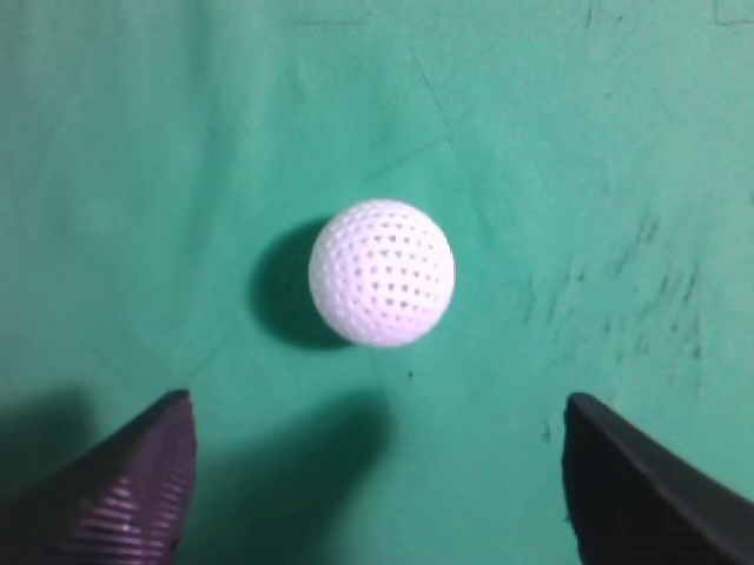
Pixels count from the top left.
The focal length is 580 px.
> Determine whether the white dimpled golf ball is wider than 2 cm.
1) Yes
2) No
1
